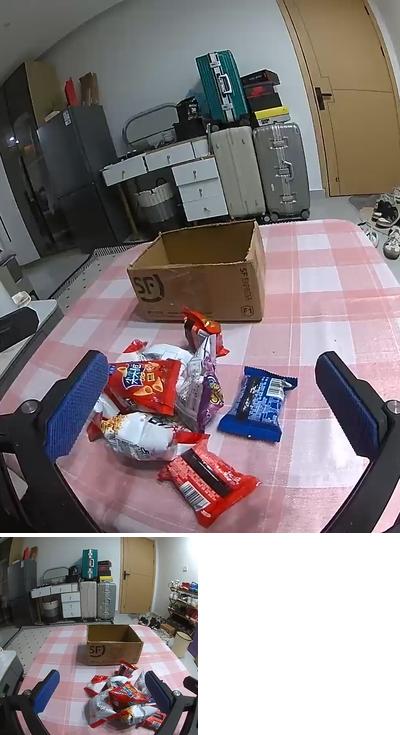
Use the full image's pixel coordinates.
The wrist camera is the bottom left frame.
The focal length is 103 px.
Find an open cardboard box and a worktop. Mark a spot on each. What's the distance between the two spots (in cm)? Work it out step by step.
Open cardboard box: at (113, 644), depth ≈ 34.5 cm
Worktop: at (58, 653), depth ≈ 45.1 cm
Offset in the image plane ≈ 24.9 cm
Depth offset = 45.1 − 34.5 = 10.6 cm
Total distance = √(offset in the image plane² + depth offset²) = √(24.9² + 10.6²) = 27.1 cm
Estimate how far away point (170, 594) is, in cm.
139.1
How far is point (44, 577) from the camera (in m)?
1.704
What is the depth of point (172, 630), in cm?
141.9
